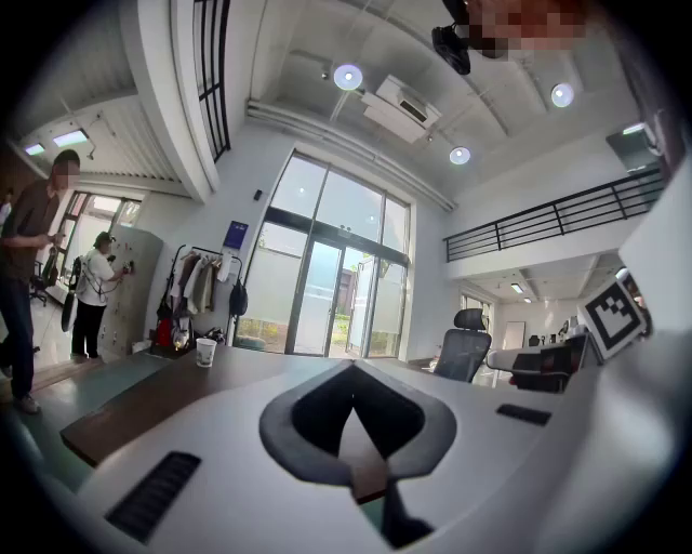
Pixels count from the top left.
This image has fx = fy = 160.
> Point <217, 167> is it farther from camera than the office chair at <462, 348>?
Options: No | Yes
Yes
